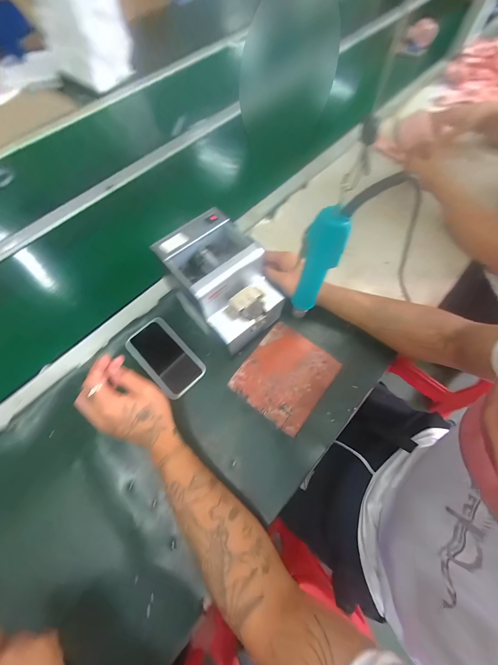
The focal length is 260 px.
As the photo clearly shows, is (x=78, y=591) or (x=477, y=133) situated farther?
(x=477, y=133)

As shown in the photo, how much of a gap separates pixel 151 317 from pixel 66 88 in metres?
0.883

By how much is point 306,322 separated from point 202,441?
0.946ft

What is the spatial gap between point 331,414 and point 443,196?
605 mm

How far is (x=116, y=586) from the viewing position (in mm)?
363

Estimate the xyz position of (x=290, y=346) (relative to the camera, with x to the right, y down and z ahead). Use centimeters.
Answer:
(6.9, 2.4, 43.1)

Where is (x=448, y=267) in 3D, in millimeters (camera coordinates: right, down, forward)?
(426, -138, 548)

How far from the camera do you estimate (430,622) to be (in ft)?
0.686

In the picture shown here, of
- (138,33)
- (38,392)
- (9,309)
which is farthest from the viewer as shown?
(138,33)

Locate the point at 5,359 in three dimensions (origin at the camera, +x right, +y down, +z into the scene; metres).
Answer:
(-0.477, 0.053, 0.504)

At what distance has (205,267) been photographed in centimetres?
41.3

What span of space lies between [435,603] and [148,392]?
36.3 centimetres

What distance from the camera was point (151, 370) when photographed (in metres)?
0.450

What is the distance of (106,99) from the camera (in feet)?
2.520

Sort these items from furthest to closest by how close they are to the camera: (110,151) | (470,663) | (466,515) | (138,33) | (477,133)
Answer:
(138,33)
(110,151)
(477,133)
(466,515)
(470,663)

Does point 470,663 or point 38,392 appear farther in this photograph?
point 38,392

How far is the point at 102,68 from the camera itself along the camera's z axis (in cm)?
79.6

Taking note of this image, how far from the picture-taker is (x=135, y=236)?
1.174m

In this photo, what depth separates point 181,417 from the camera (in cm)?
43.2

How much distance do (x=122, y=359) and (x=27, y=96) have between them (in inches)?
40.93

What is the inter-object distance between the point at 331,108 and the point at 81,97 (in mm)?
1643

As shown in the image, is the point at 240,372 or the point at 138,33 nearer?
the point at 240,372

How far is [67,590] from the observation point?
1.183ft
